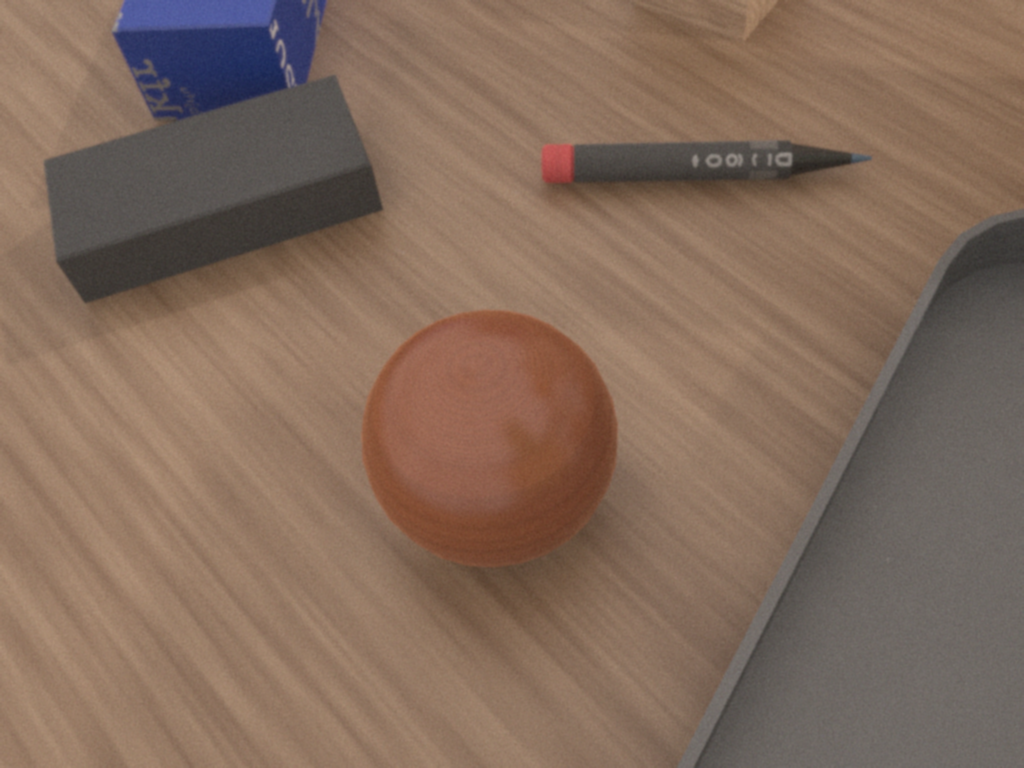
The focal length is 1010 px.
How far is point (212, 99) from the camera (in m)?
0.326
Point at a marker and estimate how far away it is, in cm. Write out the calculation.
Location: (687, 161)
Edge pixels: (541, 163), (871, 158)
Span in the image = sqrt((871 - 541)**2 + (163 - 158)**2) = 330 px
Real span ~ 9.6 cm
Depth = focal length * real span / span in the image = 1010 * 9.6 / 330 = 29.4 cm
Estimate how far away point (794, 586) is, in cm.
22.7
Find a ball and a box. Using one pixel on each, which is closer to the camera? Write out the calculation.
Ball: pixel (489, 438), depth ~ 19.7 cm
Box: pixel (208, 188), depth ~ 28.8 cm
Compare the depths: 19.7 < 28.8
Answer: ball
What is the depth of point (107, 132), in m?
0.335
